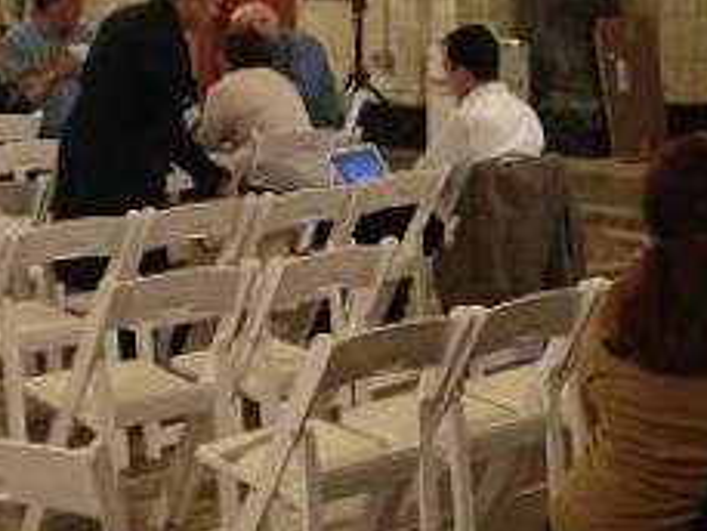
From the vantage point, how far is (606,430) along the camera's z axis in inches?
131

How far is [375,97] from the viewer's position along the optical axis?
491 inches

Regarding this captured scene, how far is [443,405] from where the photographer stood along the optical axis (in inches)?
171

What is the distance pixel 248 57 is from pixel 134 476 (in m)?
2.35

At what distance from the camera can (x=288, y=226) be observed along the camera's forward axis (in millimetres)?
6382

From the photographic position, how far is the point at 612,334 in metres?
3.31

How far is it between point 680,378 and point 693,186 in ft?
0.94

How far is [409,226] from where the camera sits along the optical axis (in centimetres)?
666

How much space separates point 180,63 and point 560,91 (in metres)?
6.34

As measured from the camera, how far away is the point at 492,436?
4590mm

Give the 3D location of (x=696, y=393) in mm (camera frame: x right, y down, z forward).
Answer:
(506, 188, 3210)

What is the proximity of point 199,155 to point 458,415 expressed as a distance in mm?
2563

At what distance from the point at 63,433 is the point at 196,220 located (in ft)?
3.65

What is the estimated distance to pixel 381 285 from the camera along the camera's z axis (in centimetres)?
542

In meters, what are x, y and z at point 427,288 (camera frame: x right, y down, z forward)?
(0.24, 0.07, 6.92)

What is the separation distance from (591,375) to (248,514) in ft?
3.48

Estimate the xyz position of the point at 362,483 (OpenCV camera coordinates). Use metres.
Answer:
(0.02, 0.43, 4.31)

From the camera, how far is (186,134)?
676cm
